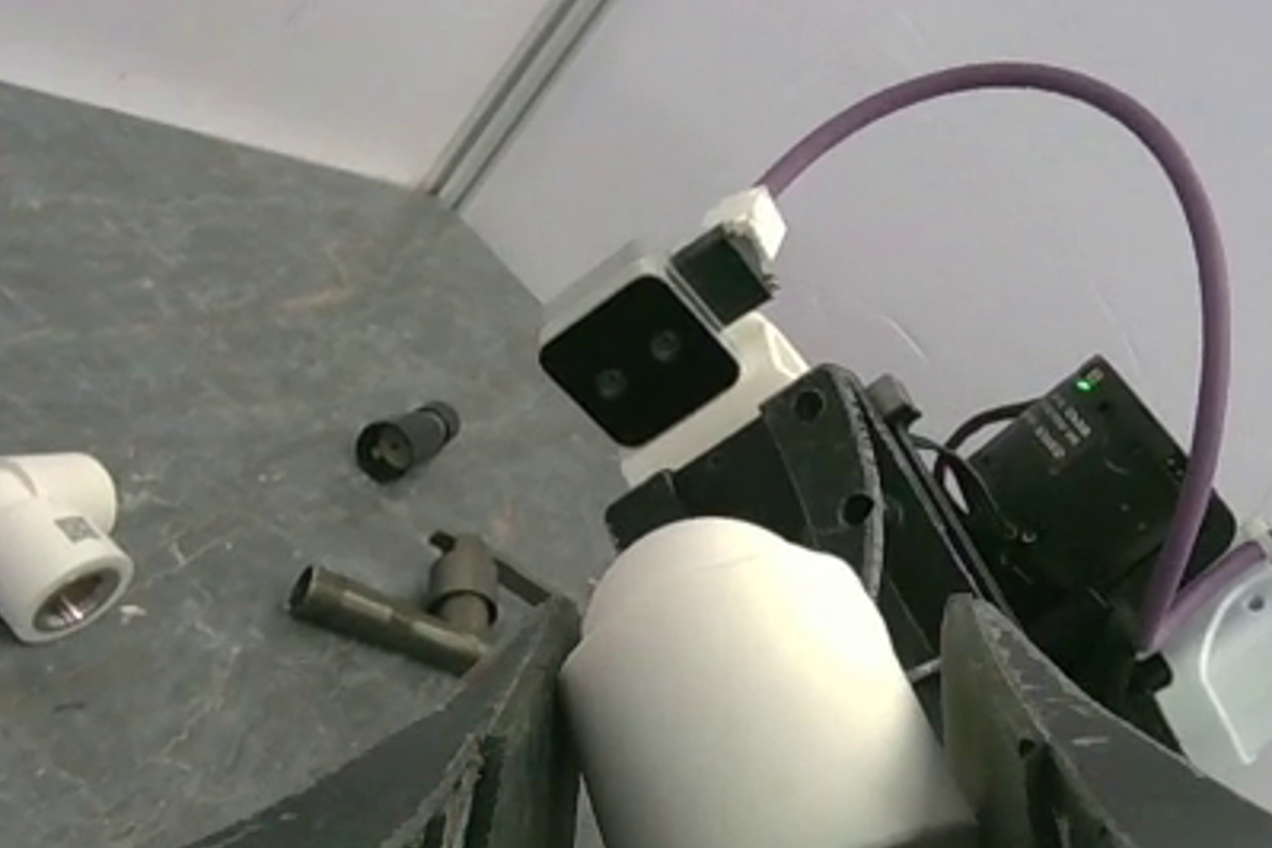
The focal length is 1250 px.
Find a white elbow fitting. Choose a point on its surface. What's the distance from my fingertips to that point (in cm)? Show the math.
Where the fingertips would meet: pixel (775, 635), depth ≈ 14.9 cm
White elbow fitting: pixel (30, 514), depth ≈ 37.3 cm
Forward = object depth - fingertip depth = 37.3 - 14.9 = 22.4 cm
Right of the fingertips ≈ -22.7 cm
Down from the fingertips ≈ -0.8 cm
Total distance = sqrt(forward^2 + right^2 + down^2) = sqrt(22.4^2 + (-22.7)^2 + (-0.8)^2) = 31.9 cm
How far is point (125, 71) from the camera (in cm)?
71.7
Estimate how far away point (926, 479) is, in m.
0.306
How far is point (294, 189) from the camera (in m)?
0.784
